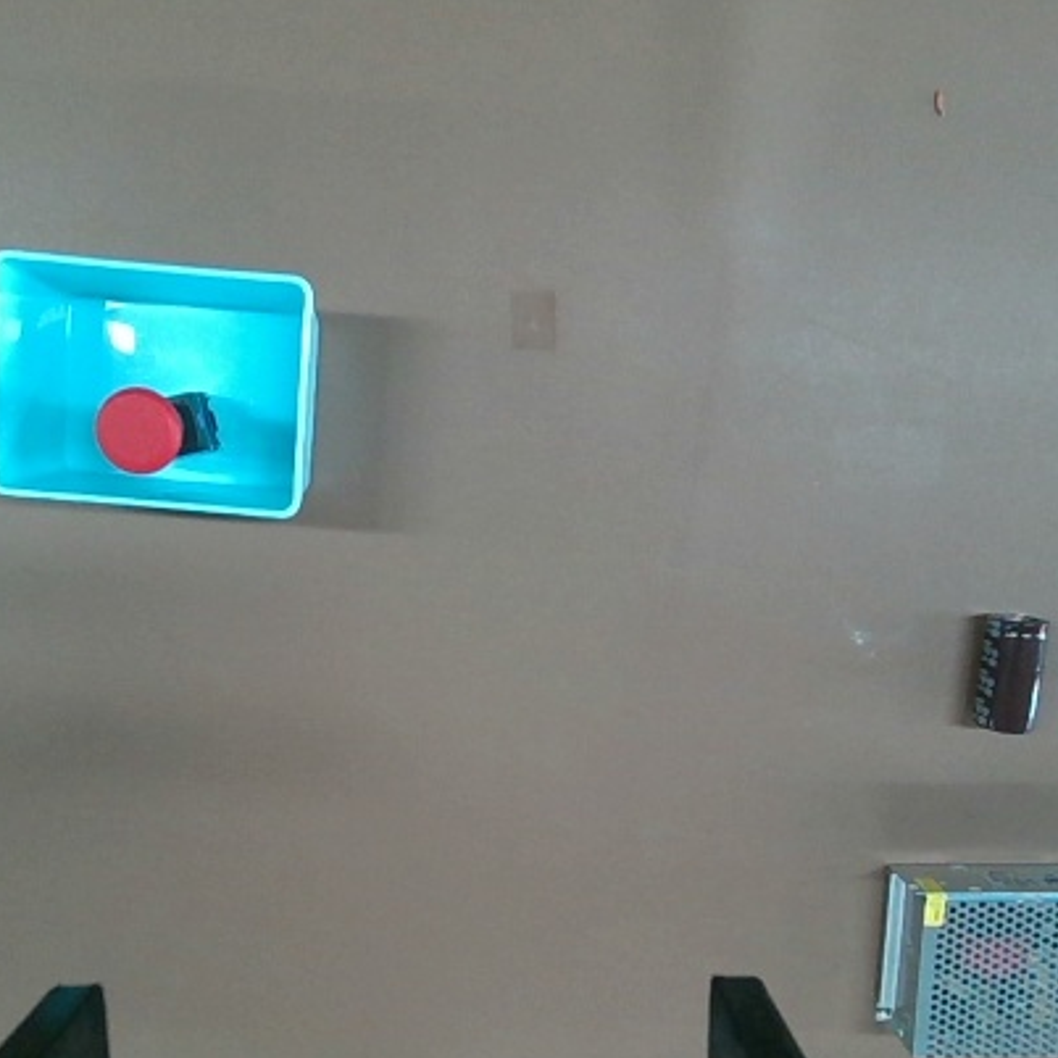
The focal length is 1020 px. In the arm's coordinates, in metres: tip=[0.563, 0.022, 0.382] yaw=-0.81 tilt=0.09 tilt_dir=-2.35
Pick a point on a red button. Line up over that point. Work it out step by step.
Red button: at (140, 425)
Spot straight below the gripper: (458, 604)
Gap right in the picture ≈ -0.140 m
Gap up in the picture ≈ 0.098 m
Picture right, in the arm's axes = (cos(yaw), sin(yaw)) = (cos(-0.81), sin(-0.81)) = (0.689, -0.724)
Picture up, in the arm's axes = (-sin(yaw), cos(yaw)) = (0.724, 0.689)
Move = gap right × picture right + gap up × picture up = -0.140 × (0.689, -0.724) + 0.098 × (0.724, 0.689) = (-0.026, 0.169) m
Target = tip + move = (0.563, 0.022) + (-0.026, 0.169) = (0.537, 0.191) m
Distance to move = √((-0.026)² + 0.169²) = 0.171 m
Already lined up (within 0.02 m)? 0.171 ≥ 0.02, so no
